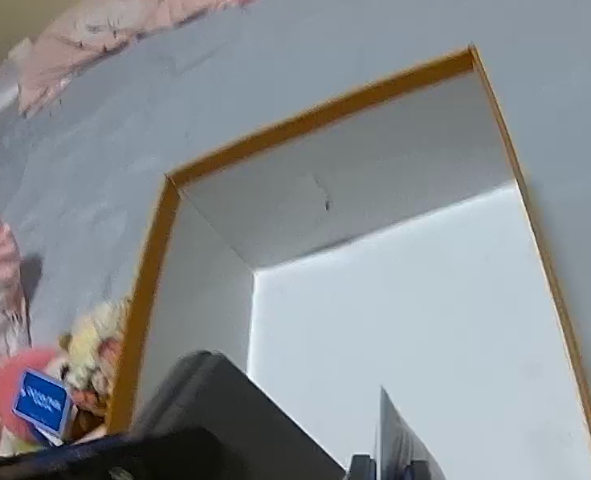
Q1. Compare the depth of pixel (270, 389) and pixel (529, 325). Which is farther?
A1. It's pixel (270, 389).

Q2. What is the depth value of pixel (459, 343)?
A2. 0.337 m or so.

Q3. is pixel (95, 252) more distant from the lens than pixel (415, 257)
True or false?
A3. true

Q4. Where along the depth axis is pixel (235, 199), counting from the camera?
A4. It's about 0.415 m away.

